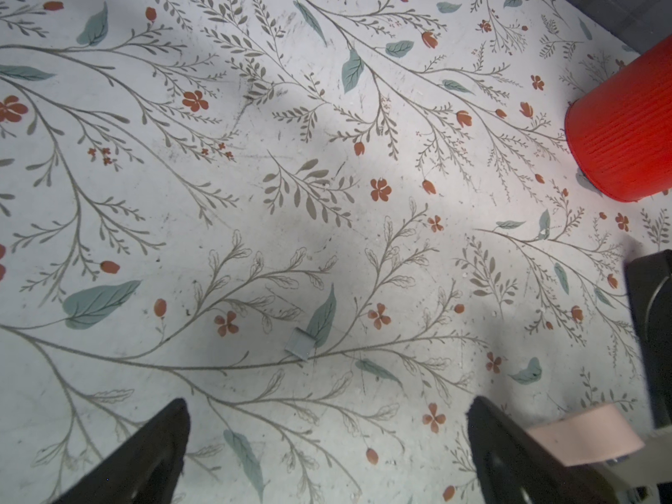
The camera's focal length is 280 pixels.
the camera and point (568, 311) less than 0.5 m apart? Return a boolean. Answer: true
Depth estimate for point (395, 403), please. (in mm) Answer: 163 mm
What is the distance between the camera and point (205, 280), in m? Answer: 0.15 m
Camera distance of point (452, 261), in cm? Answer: 20 cm
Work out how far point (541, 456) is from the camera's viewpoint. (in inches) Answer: 3 in
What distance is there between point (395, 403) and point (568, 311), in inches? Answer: 6 in
